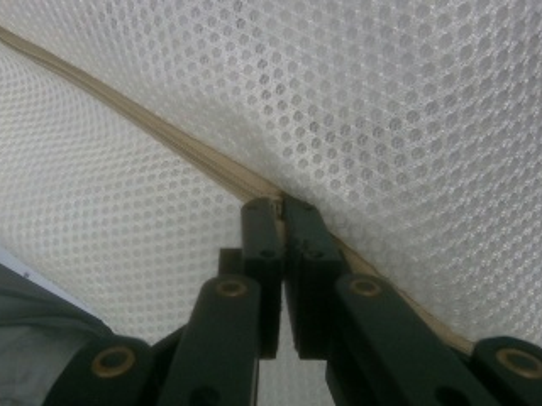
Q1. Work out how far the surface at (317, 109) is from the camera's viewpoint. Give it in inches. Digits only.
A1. 3.5

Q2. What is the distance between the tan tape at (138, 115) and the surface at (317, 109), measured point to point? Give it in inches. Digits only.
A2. 2.2

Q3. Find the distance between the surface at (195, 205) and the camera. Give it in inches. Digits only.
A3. 4.0

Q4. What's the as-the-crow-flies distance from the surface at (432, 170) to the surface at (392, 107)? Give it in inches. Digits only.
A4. 0.8

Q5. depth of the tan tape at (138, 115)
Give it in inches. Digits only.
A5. 4.4

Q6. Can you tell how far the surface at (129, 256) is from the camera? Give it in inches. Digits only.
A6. 4.2

